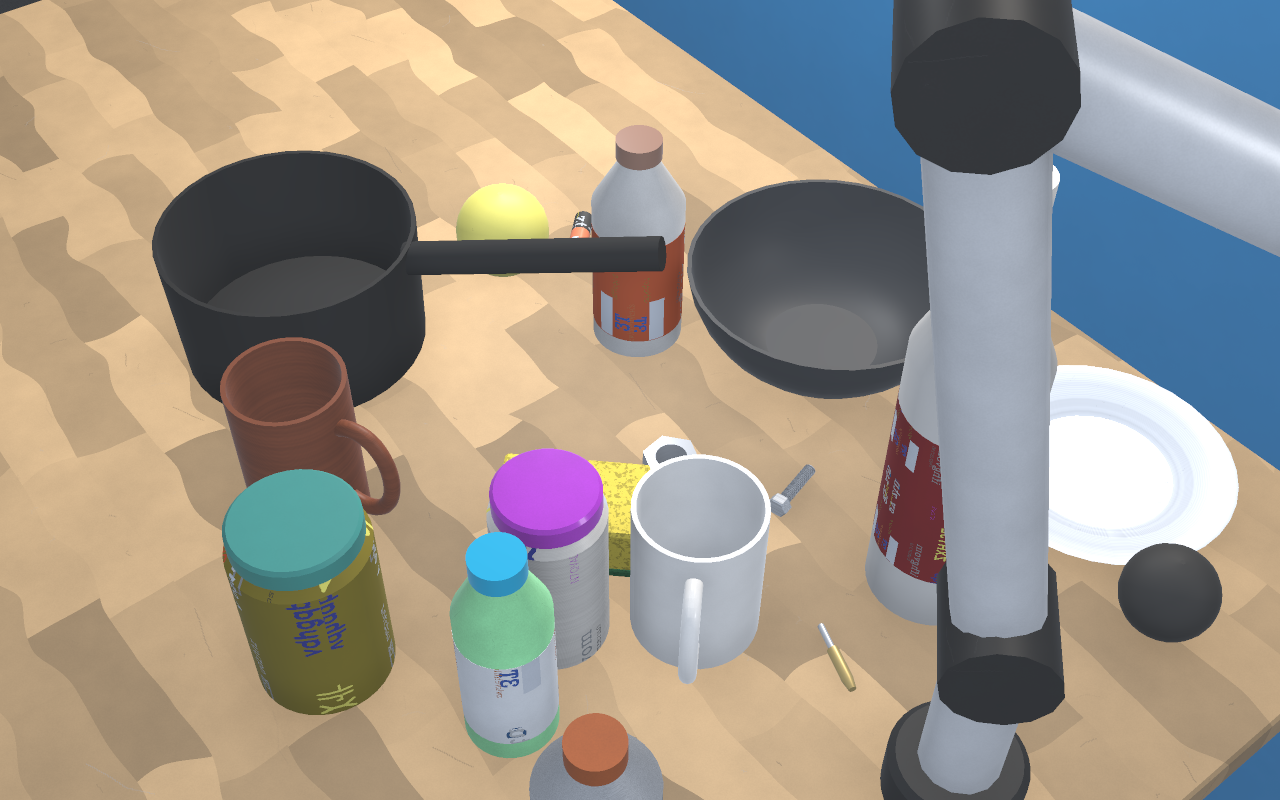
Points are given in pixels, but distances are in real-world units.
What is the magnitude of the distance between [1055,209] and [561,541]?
29.36 inches

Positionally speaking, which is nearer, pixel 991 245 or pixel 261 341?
pixel 991 245

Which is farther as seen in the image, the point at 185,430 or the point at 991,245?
the point at 185,430

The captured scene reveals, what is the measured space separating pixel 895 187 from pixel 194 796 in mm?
965

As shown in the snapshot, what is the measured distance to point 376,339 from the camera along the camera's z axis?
3.133ft

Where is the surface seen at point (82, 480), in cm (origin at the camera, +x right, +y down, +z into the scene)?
(-35.4, 5.1, 93.4)

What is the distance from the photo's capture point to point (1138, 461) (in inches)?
37.34

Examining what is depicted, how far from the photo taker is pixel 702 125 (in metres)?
1.21

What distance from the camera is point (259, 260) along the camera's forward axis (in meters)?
1.07

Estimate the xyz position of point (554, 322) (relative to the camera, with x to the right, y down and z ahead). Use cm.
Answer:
(-6.1, -5.5, 104.0)

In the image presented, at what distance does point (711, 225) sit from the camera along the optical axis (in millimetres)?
1011

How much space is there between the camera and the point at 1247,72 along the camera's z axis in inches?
43.35

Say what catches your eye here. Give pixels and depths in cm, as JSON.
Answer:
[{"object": "jar", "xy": [309, 590], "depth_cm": 73.7}, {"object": "plate", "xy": [1132, 468], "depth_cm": 94.4}]

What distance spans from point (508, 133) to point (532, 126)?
2.1 centimetres

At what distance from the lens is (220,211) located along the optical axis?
1021mm

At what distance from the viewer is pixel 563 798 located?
2.197 ft

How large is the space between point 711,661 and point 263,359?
12.46 inches

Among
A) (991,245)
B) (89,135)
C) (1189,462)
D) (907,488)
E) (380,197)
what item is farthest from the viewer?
(89,135)
